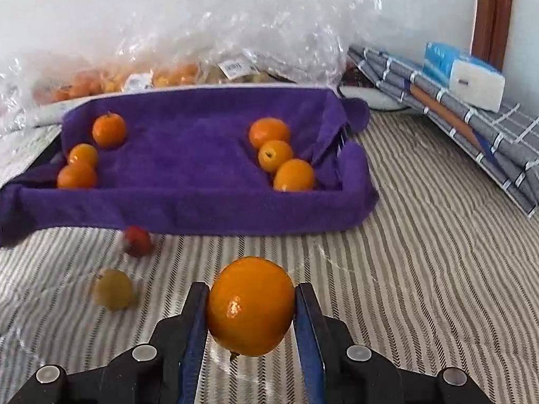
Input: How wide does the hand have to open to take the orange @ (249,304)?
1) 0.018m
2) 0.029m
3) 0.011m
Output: 2
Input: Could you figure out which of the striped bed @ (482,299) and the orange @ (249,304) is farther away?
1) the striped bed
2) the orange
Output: 1
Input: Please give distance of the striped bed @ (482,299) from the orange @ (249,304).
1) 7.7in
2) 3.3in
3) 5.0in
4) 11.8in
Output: 1
